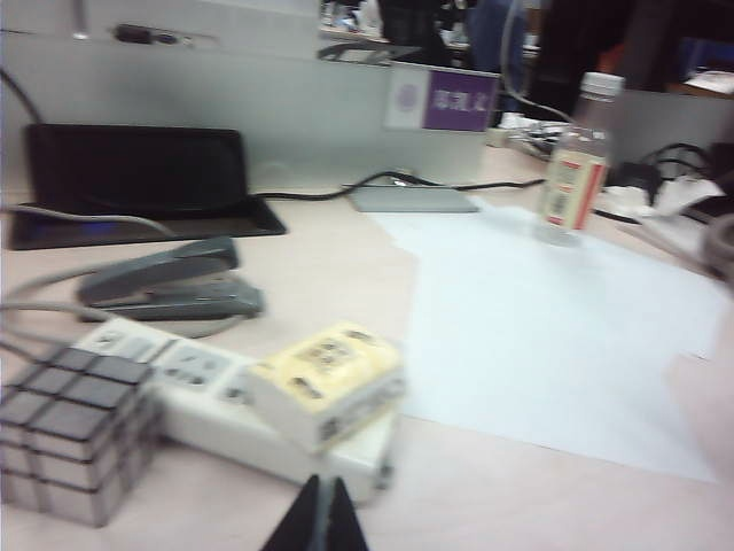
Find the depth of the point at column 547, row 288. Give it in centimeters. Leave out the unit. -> 54.7
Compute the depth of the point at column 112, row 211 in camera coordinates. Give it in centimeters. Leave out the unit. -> 56.5
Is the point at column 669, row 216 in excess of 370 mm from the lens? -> Yes.
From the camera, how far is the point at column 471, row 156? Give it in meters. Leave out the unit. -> 0.822
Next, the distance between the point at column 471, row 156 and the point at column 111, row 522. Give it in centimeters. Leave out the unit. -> 70.4
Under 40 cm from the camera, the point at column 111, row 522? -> Yes.
